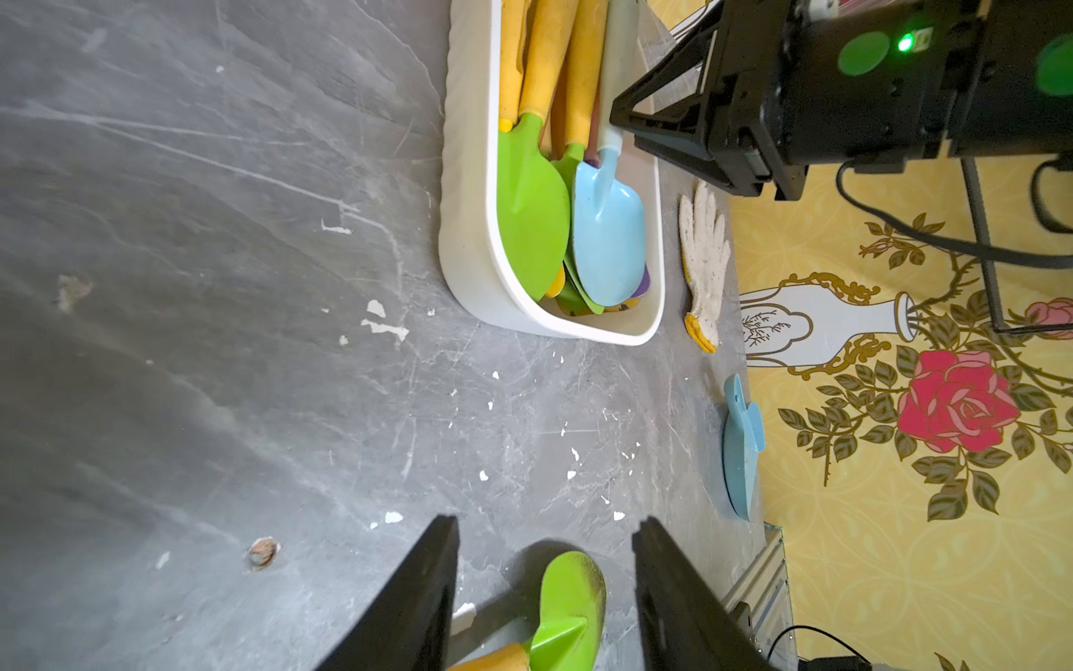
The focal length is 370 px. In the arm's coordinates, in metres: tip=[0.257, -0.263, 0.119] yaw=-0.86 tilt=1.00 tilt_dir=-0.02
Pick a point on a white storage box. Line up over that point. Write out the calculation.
White storage box: at (486, 287)
Where the gripper would land: (360, 480)
Gap right in the image ≈ 0.034 m
Gap up in the image ≈ 0.084 m
Image right, in the arm's axes = (cos(yaw), sin(yaw)) = (cos(-0.86), sin(-0.86)) = (0.652, -0.758)
Image up, in the arm's axes = (-sin(yaw), cos(yaw)) = (0.758, 0.652)
Move = gap right * image right + gap up * image up = 0.034 * (0.652, -0.758) + 0.084 * (0.758, 0.652) = (0.086, 0.029) m
Goal = tip + move = (0.257, -0.263) + (0.086, 0.029) = (0.343, -0.234) m
Distance to move = sqrt(0.086^2 + 0.029^2) = 0.091 m
Already lined up (within 0.02 m)? 0.091 >= 0.02, so no
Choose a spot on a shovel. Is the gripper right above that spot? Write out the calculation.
Shovel: at (609, 208)
Where the gripper would land: (360, 480)
Gap right in the image ≈ 0.137 m
Gap up in the image ≈ 0.161 m
Image right, in the arm's axes = (cos(yaw), sin(yaw)) = (cos(-0.86), sin(-0.86)) = (0.652, -0.758)
Image up, in the arm's axes = (-sin(yaw), cos(yaw)) = (0.758, 0.652)
Move = gap right * image right + gap up * image up = 0.137 * (0.652, -0.758) + 0.161 * (0.758, 0.652) = (0.211, 0.001) m
Goal = tip + move = (0.257, -0.263) + (0.211, 0.001) = (0.468, -0.262) m
Distance to move = sqrt(0.211^2 + 0.001^2) = 0.211 m
Lined up (within 0.02 m)? 0.211 >= 0.02, so no
